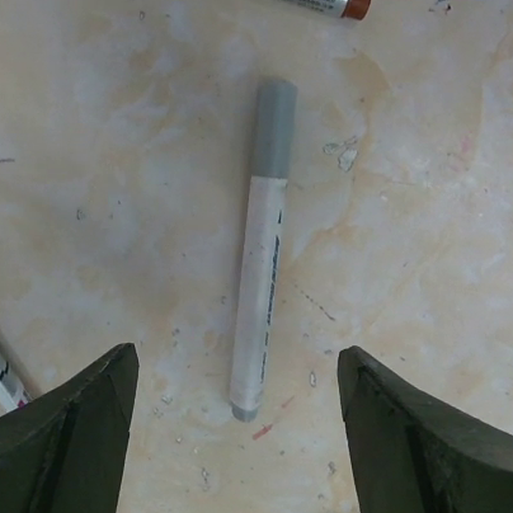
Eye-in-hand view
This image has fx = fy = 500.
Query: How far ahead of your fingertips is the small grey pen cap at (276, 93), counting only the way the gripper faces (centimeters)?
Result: 7.7 cm
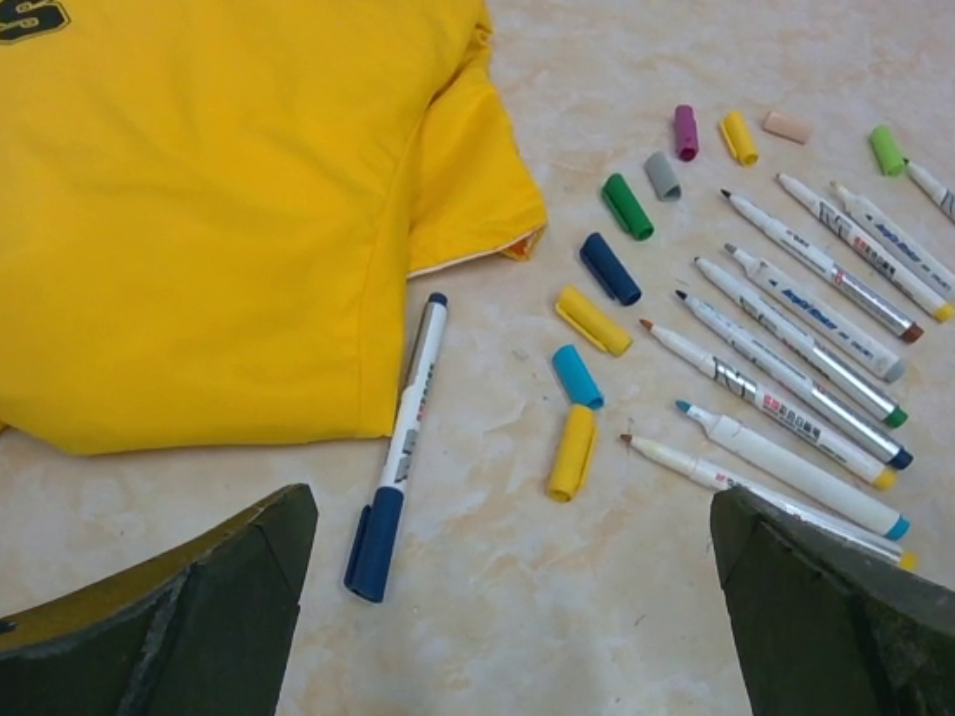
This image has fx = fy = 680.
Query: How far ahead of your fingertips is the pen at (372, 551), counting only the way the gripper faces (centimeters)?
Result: 3.6 cm
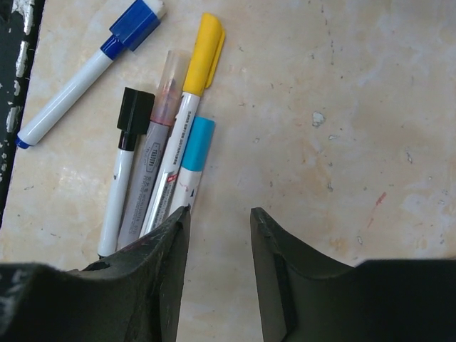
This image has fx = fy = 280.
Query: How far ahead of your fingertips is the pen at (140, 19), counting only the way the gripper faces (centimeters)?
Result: 7.2 cm
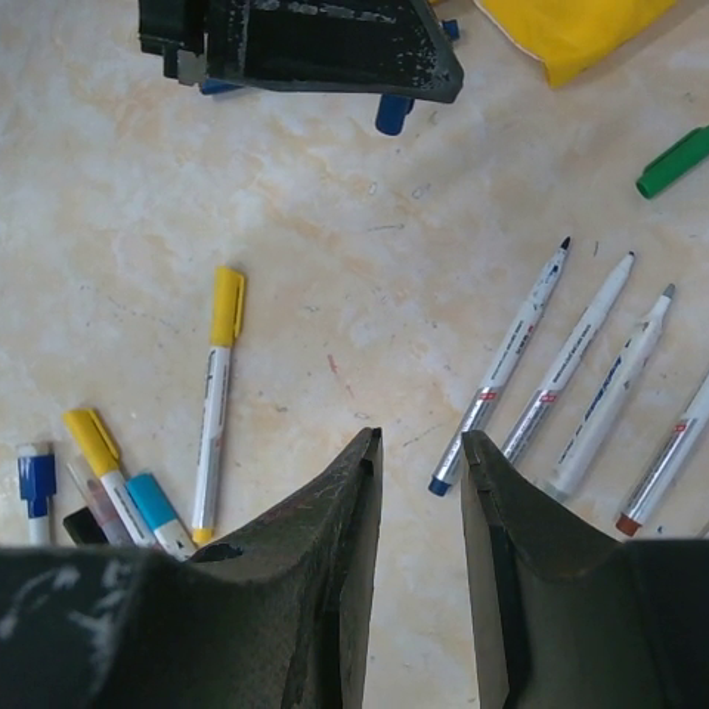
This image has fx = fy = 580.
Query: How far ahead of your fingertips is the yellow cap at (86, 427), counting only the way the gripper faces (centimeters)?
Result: 9.0 cm
